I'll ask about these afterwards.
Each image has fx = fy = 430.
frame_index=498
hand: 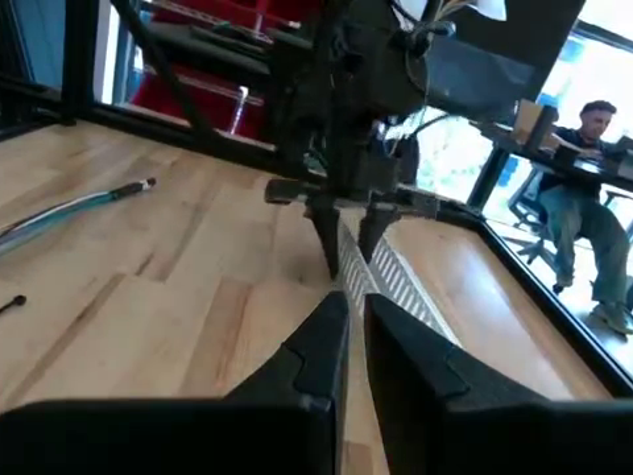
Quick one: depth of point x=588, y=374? Depth: 0.435 m.
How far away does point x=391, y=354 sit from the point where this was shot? 0.079 m from the camera.
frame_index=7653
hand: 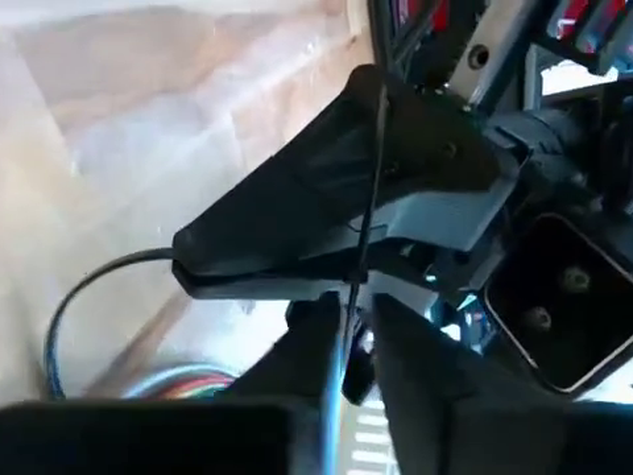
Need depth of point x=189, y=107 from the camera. Approximately 0.174 m.
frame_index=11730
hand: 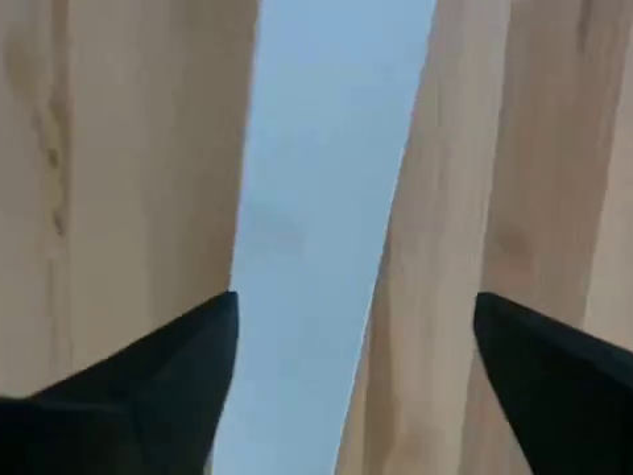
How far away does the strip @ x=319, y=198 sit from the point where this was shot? The depth is 0.172 m.
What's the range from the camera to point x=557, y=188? It's roughly 0.166 m from the lens.
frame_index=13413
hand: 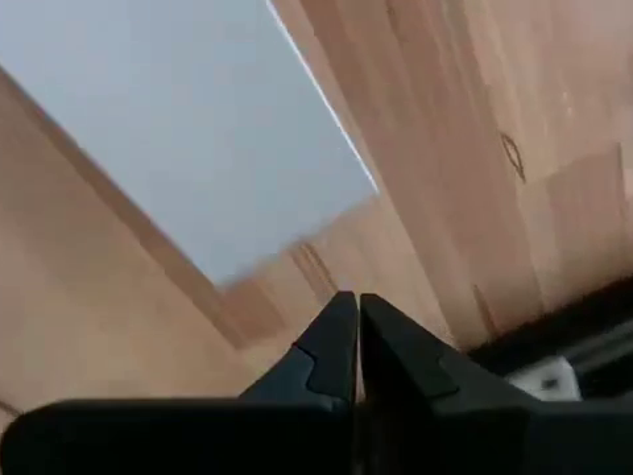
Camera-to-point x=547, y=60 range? The camera is 0.142 m from point x=547, y=60.
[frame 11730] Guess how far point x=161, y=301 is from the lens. Depth: 0.187 m.
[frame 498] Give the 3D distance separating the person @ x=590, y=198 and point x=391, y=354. Close to 2.808 m.
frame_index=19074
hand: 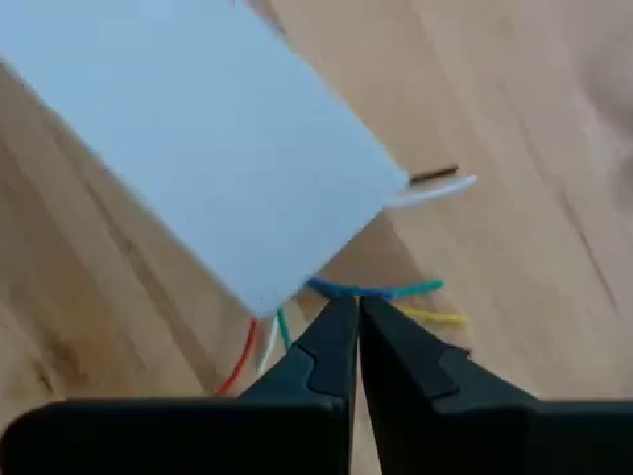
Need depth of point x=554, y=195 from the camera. Somewhere near 0.162 m.
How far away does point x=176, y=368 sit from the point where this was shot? Roughly 0.154 m.
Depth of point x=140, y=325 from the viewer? The depth is 0.153 m.
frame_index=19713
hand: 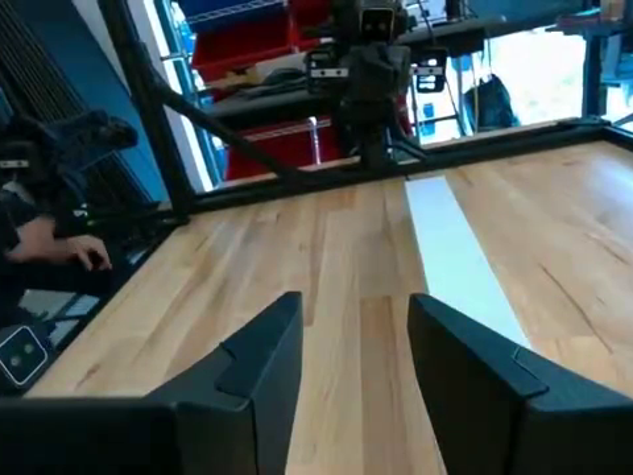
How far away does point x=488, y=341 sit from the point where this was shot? That's 0.077 m.
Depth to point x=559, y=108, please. Estimated at 2.452 m.
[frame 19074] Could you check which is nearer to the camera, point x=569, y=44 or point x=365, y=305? Point x=365, y=305 is nearer the lens.
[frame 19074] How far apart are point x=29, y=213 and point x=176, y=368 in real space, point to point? About 0.075 m.
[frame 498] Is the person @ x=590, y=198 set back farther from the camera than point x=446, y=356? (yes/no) Yes
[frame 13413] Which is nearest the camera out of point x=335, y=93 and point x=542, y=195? Should be point x=335, y=93.
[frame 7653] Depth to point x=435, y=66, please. 0.132 m from the camera.
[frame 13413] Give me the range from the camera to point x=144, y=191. 0.145 m.
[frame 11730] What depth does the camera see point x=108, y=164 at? Roughly 0.177 m.
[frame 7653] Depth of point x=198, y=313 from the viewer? Approximately 0.173 m.
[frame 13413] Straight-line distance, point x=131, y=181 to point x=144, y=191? About 0.005 m, straight-line.
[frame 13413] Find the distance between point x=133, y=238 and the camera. I'd estimate 0.153 m.
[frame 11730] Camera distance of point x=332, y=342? Close to 0.183 m.
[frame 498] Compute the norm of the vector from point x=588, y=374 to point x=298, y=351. Just about 0.477 m.
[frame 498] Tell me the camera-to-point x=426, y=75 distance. It's roughly 0.376 m from the lens.
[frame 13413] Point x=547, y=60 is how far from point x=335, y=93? Somewhere around 0.073 m.
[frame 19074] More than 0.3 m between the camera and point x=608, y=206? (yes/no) No
